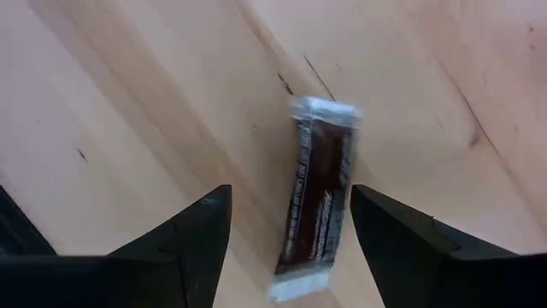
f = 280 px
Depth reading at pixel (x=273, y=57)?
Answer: 11.6 cm.
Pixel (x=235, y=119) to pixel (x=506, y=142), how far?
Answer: 11.2 cm.
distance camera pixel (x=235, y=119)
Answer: 12.1 cm.
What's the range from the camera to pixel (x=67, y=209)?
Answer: 13.5 cm.
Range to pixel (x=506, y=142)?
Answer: 11.1 cm.
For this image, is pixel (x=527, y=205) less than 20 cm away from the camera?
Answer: Yes.
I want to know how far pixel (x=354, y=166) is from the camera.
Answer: 11.8 cm.
